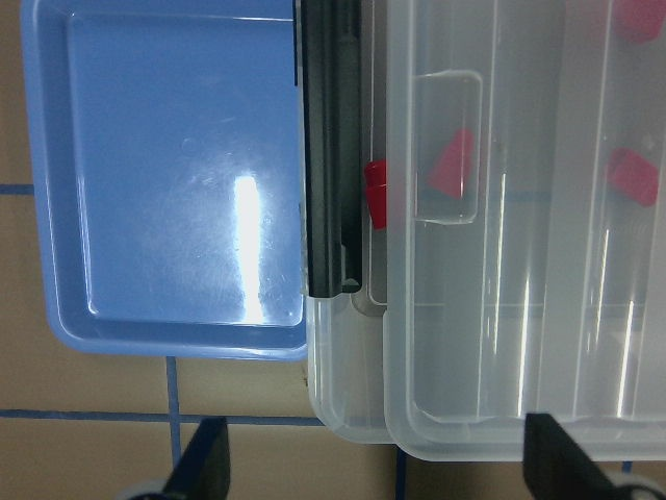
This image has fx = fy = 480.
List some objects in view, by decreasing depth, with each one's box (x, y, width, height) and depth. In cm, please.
- blue plastic tray: [22, 0, 284, 359]; 44.5 cm
- black plastic part: [300, 0, 62, 298]; 25.9 cm

